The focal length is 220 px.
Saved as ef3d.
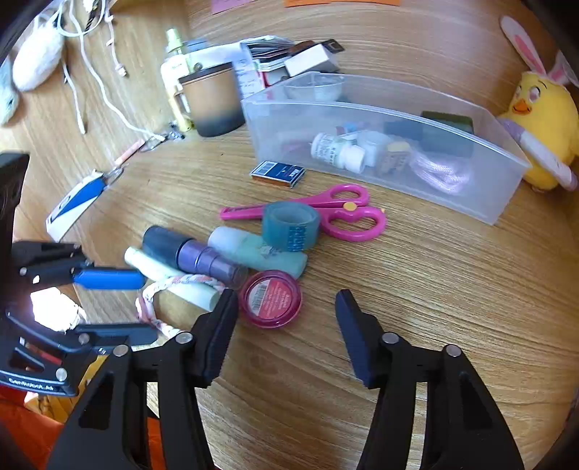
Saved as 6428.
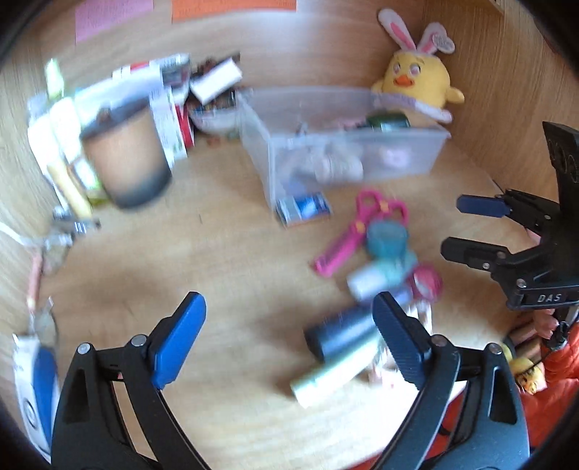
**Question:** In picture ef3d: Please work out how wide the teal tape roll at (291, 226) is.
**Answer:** Around 37 millimetres, I'd say.

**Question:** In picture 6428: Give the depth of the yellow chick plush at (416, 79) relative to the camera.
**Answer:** Estimated at 287 millimetres.

